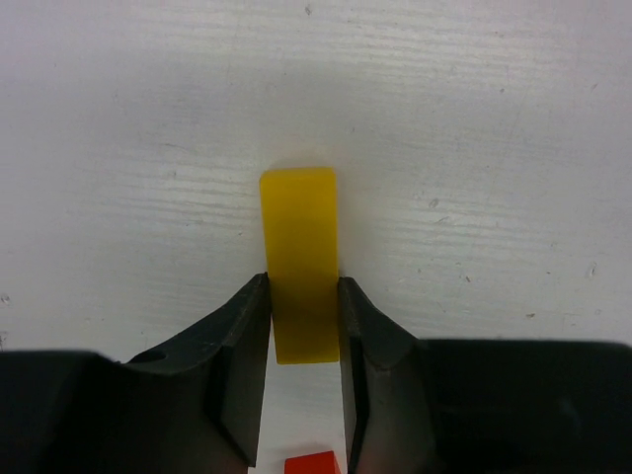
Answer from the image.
Q: What is the distance between the camera and the long yellow block at x=301, y=256? Reply in plain English.
A: About 13.5 centimetres.
Q: Between the spot at pixel x=119, y=140 and the long yellow block at x=301, y=256, what's the distance? Reply in plain English.
A: The distance is about 7.6 centimetres.
Q: How far does the spot at pixel x=119, y=140 lie from the point of view of this shot? Reply in plain English.
A: 13.4 centimetres from the camera.
Q: Estimate how far from the lens the spot at pixel x=613, y=139 is. Reply in plain English.
A: Roughly 13.4 centimetres from the viewpoint.
